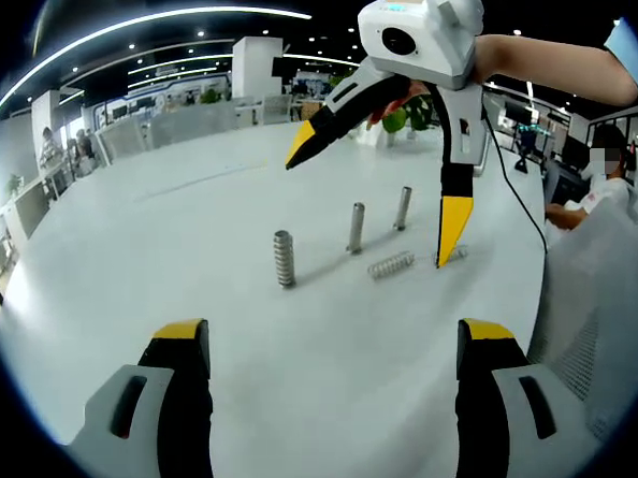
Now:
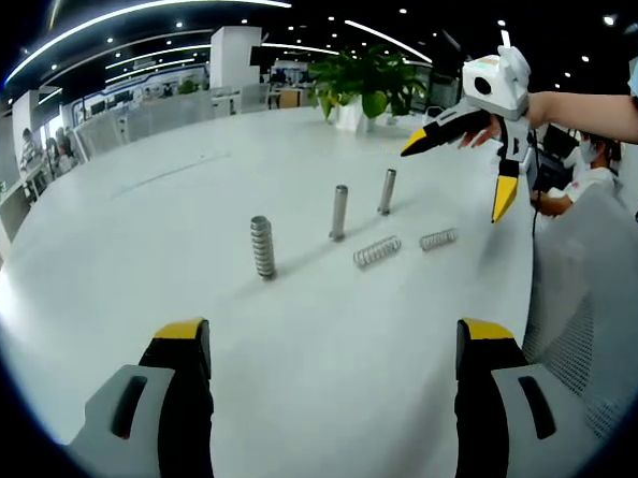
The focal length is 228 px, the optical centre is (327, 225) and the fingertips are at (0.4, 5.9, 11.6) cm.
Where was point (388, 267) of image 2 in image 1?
[401, 280]
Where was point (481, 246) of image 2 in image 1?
[491, 262]
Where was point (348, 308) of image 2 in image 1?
[361, 317]
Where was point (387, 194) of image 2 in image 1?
[402, 211]
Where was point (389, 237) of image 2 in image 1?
[402, 252]
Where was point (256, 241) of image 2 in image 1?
[278, 252]
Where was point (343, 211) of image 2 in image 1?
[360, 226]
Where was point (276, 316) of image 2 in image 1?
[293, 322]
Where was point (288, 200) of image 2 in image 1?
[308, 214]
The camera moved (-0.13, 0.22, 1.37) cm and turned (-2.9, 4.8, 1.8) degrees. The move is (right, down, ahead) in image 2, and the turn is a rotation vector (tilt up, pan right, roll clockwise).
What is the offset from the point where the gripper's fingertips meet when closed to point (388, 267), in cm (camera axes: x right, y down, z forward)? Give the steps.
Match in image 1: (401, 280)
Lens distortion: small
With the camera's turn undone = (401, 280) rotated by (2.9, -4.8, -1.8) degrees = (381, 265)
Shift in x = 381 - 388 = -7 px, too small to triangulate
Estimated depth ≈ 21.0 cm
Right of the camera ≈ 5.9 cm
Down from the camera ≈ 4.0 cm
From the fingertips = (right, down, depth) - fingertips = (5.9, 4.0, 21.0) - (0.4, 5.9, 11.6) = (5.5, -1.9, 9.4) cm
Between the fingers? no
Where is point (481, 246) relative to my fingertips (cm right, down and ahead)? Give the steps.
Match in image 1: (491, 262)
Lens distortion: too large to triangulate
Estimated depth ≈ 24.2 cm
Right of the camera ≈ 19.7 cm
Down from the camera ≈ 2.7 cm
From the fingertips = (right, down, depth) - fingertips = (19.7, 2.7, 24.2) - (0.4, 5.9, 11.6) = (19.3, -3.2, 12.6) cm
Between the fingers? no
